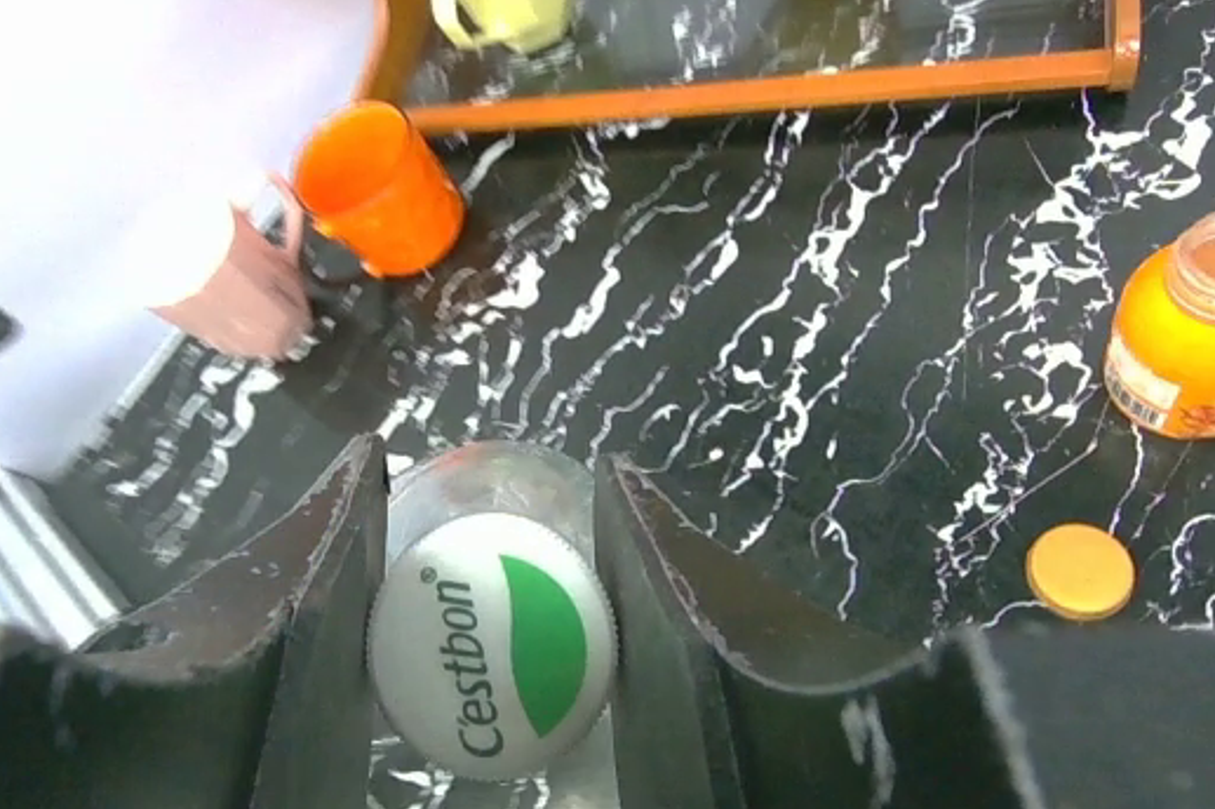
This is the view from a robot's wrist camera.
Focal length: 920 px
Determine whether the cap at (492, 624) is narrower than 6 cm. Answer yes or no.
yes
